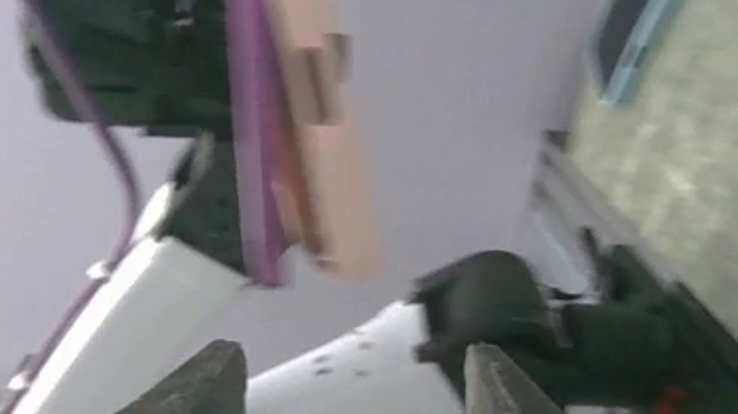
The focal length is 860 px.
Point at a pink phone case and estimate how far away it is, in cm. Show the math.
Position in the image: (310, 89)
Endpoints: (273, 31), (337, 19)
Apparent size = √((337 - 273)² + (31 - 19)²) = 65 px
True size ≈ 1.5 cm
Distance from the camera = focal length × true size / apparent size = 860 × 1.5 / 65 = 19.8 cm
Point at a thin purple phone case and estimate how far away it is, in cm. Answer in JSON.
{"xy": [251, 50], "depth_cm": 21.0}
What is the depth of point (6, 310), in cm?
78.2
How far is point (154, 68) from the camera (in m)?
0.358
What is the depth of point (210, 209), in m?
0.396
